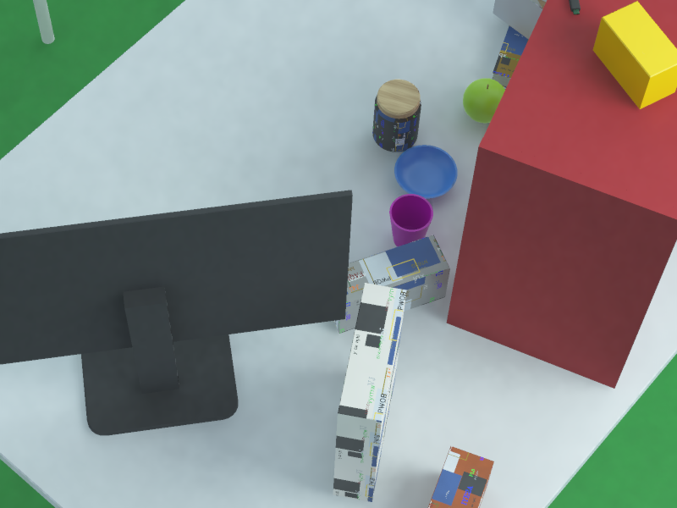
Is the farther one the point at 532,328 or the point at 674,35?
the point at 532,328

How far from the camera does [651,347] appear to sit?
2395 millimetres

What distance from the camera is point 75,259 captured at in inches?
79.32

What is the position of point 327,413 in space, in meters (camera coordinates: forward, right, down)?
(2.329, -0.017, 0.233)

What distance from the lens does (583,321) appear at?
7.330 ft

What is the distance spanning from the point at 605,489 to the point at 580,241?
111.9 centimetres

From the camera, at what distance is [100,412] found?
2.311m

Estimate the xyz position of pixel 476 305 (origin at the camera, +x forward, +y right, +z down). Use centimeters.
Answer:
(232.2, 20.1, 7.5)

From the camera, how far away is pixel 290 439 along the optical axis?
2.308 m

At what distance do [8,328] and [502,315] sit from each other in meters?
0.703

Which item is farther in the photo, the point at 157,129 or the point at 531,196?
the point at 157,129

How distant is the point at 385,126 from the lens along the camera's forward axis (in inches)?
98.24

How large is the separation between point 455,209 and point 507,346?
0.249 meters

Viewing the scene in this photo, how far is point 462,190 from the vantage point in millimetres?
2524

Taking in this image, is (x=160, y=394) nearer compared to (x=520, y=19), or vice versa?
(x=160, y=394)

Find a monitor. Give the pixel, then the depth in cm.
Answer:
[170, 300], 214.8 cm

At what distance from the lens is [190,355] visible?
235.9cm

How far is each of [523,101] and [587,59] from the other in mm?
109

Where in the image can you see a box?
[399, 271]
